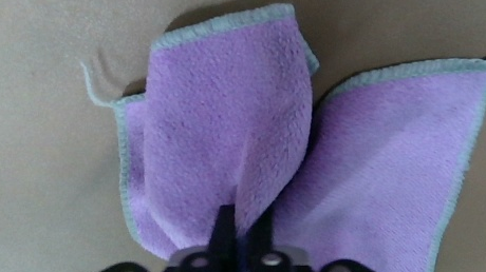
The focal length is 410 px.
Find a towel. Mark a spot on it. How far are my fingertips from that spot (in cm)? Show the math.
Where the fingertips would meet: pixel (246, 226), depth ≈ 16.4 cm
Towel: pixel (358, 173), depth ≈ 16.8 cm
Ahead = object depth - fingertip depth = 16.8 - 16.4 = 0.4 cm
Right of the fingertips ≈ 4.6 cm
Down from the fingertips ≈ -2.0 cm
Straight-line distance = √(ahead² + right² + down²) = √(0.4² + 4.6² + (-2.0)²) = 5.0 cm
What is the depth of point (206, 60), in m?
0.151
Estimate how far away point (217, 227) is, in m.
0.141
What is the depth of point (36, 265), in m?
0.251
